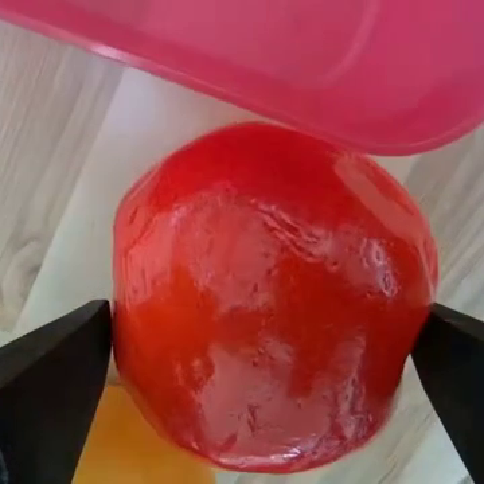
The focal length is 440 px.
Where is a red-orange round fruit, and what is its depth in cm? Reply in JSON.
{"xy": [269, 296], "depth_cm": 8.2}
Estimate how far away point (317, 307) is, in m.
0.08
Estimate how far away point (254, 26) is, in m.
0.12
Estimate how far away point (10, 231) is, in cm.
14.5
